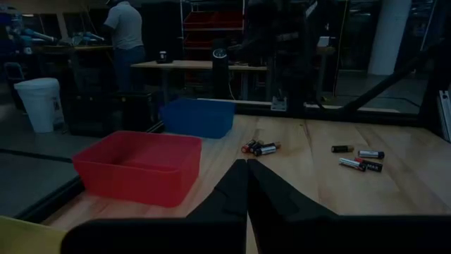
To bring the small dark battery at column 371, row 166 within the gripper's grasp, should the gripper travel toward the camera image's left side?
No
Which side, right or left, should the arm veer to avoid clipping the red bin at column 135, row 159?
Right
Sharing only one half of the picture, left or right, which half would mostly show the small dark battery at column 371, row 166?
Right
